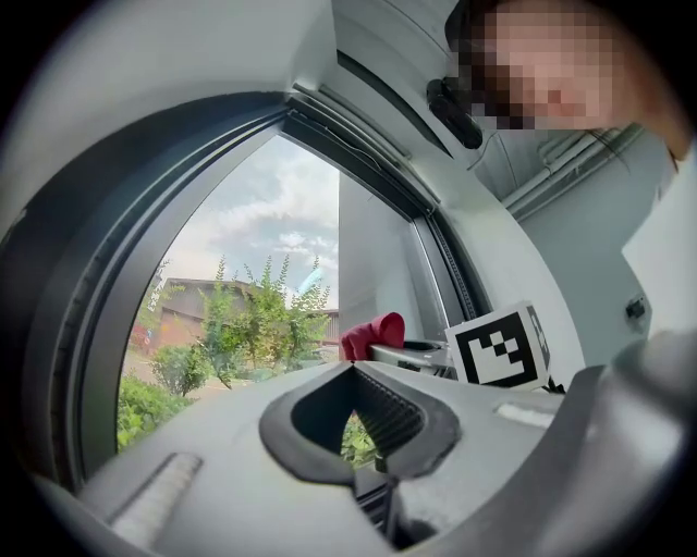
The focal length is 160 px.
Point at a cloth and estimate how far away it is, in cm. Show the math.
Pixel: (386, 330)
Edges: (342, 348), (404, 327)
Apparent size = √((404 − 342)² + (348 − 327)²) = 65 px
Physical size ≈ 9.0 cm
Depth = focal length × physical size ÷ apparent size = 160 × 9.0 ÷ 65 = 22.2 cm
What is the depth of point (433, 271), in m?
0.57
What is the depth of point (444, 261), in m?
0.55
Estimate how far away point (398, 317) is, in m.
0.22
